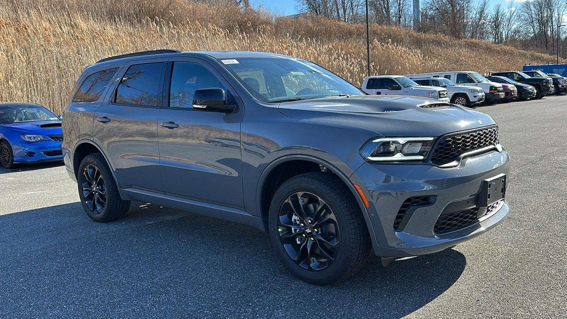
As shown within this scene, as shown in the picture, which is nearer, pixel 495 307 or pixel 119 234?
pixel 495 307

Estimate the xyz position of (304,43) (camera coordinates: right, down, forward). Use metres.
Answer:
(1.06, -5.78, 24.03)

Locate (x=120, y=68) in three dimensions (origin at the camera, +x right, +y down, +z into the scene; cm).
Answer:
(-183, -101, 534)

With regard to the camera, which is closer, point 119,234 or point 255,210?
point 255,210

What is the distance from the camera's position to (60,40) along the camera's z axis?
17.1m

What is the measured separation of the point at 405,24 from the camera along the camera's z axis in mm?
70806

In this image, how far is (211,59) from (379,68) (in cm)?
2565

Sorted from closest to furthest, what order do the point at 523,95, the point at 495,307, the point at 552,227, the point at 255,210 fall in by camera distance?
the point at 495,307 → the point at 255,210 → the point at 552,227 → the point at 523,95

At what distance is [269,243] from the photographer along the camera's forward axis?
4.54 meters

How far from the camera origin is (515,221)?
190 inches

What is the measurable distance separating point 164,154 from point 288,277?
5.61 ft

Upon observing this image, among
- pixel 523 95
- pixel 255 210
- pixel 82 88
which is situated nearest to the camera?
pixel 255 210

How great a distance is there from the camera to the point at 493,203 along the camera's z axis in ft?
11.6

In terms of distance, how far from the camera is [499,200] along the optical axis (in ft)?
12.0

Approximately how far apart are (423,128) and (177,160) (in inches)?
89.4

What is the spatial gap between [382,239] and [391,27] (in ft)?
158

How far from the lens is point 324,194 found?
10.9 feet

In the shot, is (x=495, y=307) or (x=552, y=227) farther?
(x=552, y=227)

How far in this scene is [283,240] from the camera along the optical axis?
12.1ft

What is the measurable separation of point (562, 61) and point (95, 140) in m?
84.3

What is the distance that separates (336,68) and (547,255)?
2072cm

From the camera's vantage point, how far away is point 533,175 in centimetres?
692

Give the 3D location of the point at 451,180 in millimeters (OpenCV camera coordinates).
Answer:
(1084, 136, 3117)
